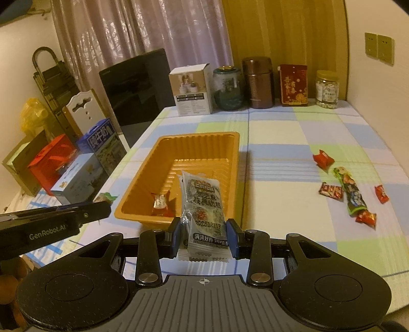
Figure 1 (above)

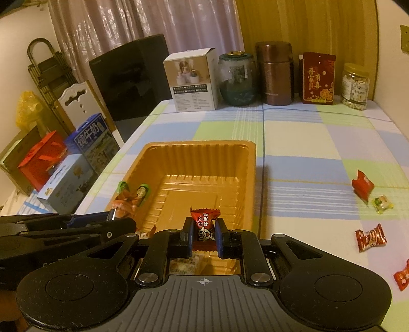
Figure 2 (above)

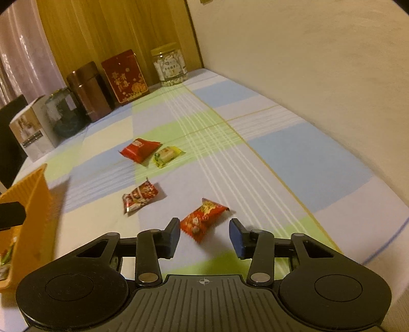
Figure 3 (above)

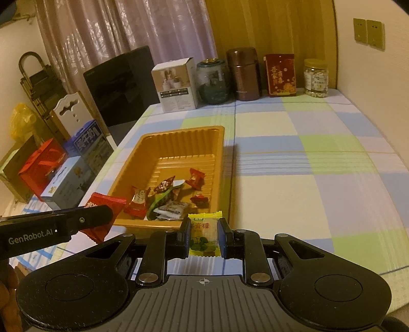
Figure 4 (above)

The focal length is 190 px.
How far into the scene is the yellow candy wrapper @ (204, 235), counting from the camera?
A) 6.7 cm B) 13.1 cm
B
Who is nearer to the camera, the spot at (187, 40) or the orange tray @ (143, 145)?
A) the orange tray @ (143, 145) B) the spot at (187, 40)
A
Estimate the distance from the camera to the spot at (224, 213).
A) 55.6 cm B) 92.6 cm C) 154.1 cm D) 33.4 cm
D
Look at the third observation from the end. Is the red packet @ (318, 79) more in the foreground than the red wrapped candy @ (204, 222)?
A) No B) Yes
A
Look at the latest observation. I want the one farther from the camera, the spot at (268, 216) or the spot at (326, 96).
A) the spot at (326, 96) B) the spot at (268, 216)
A
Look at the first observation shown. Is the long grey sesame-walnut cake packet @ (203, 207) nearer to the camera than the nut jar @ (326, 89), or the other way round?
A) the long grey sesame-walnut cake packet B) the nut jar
A
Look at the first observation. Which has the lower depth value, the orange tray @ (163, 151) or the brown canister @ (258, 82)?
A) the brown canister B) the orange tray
B
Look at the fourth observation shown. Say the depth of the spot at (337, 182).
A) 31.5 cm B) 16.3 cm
A
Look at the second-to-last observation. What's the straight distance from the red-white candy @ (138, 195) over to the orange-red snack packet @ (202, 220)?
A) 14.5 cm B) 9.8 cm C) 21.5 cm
B
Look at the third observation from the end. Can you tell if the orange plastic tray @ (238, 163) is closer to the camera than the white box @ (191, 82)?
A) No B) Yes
B
